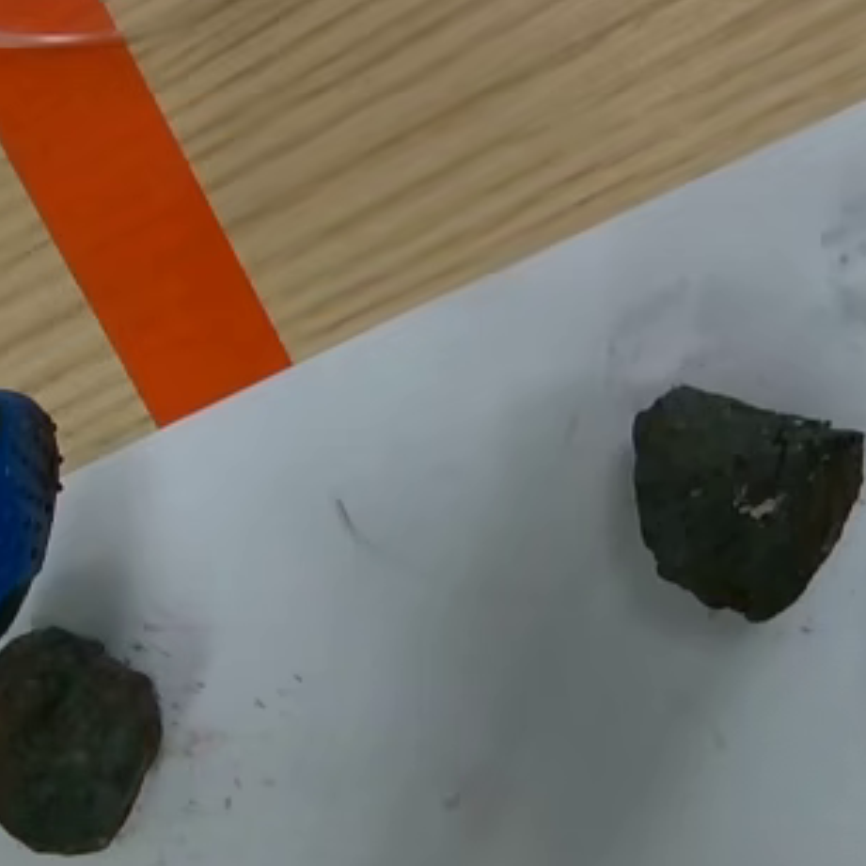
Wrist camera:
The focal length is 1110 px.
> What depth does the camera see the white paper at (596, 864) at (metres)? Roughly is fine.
0.15 m or so.
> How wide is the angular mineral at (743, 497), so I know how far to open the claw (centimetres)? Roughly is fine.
Just about 2 cm.
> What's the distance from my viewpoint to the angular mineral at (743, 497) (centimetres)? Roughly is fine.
Roughly 12 cm.
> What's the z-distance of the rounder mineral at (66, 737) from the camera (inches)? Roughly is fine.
5 in from the camera.
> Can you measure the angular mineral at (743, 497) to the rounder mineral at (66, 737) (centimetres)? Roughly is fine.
Around 9 cm.
